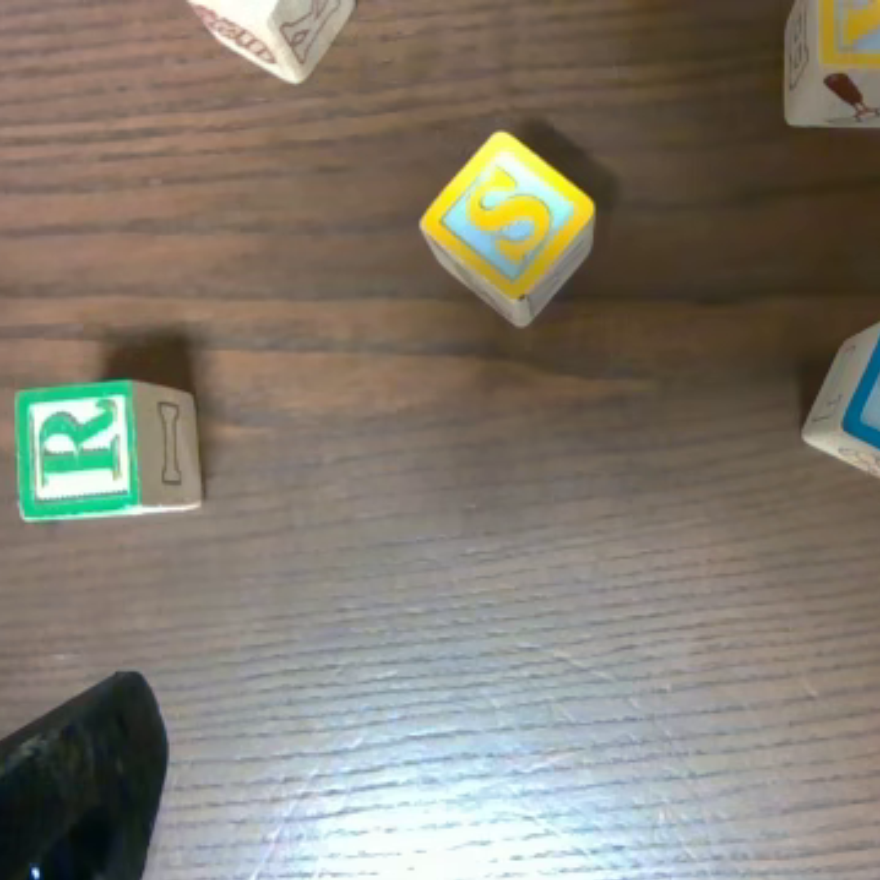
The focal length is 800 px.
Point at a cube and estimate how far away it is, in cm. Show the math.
Pixel: (104, 432)
Edge pixels: (103, 384), (112, 516)
Apparent size = √((112 − 103)² + (516 − 384)²) = 132 px
Actual size ≈ 3.0 cm
Distance = focal length × actual size ÷ apparent size = 800 × 3.0 ÷ 132 = 18.2 cm
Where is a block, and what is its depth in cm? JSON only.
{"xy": [508, 224], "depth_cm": 18.1}
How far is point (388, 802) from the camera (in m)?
0.201
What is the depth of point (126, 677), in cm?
8.5
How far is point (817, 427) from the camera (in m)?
0.193
